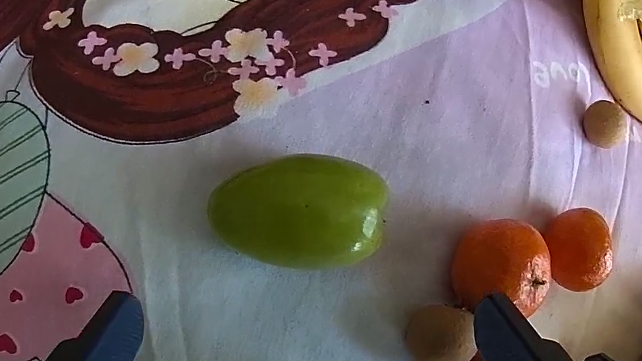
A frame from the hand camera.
### If this photo were mirrored left-to-right, would the small brown round fruit at <438, 336> then appear to the right of the green fruit at <302, 210>?
No

### If each half of the frame held a separate inventory, which half's inventory, left or right, would contain the small brown round fruit at <438, 336>?
Right

### If you crop this photo a little at a time from the top edge, which of the small brown round fruit at <438, 336> or the green fruit at <302, 210> gets cut off first?
The green fruit

